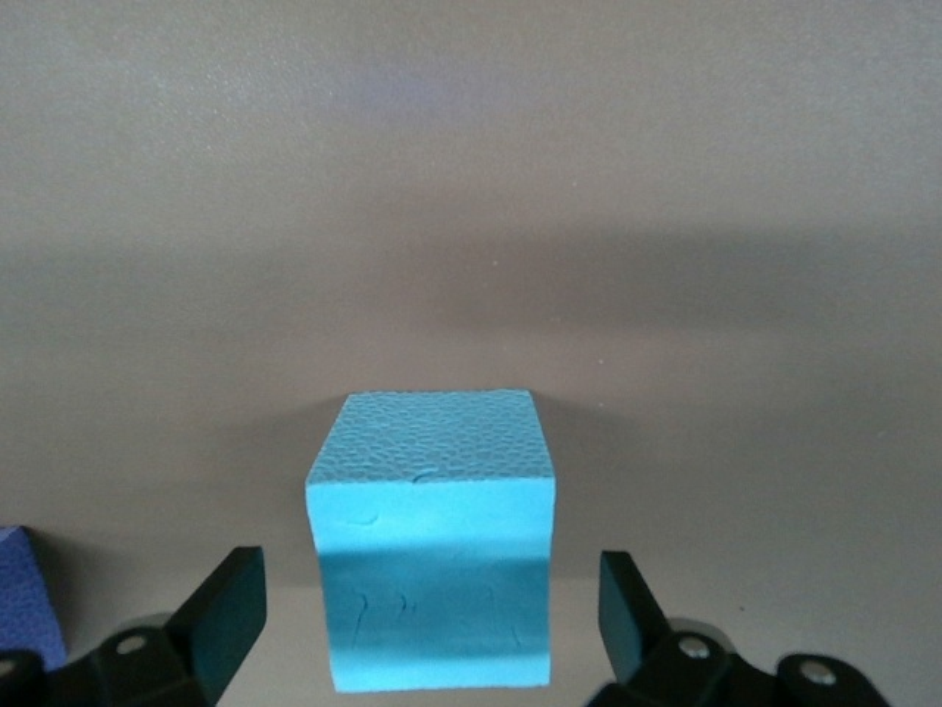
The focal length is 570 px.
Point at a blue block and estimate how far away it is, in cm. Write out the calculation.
Position in the image: (433, 485)
Opposite edges: (316, 542), (551, 539)
Span in the image = √((551 - 316)² + (542 - 539)²) = 235 px
Physical span ≈ 5.7 cm
Distance = focal length × physical span / span in the image = 570 × 5.7 / 235 = 13.8 cm
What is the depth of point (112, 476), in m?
0.196
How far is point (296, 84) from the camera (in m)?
0.159
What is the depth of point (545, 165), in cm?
16.6
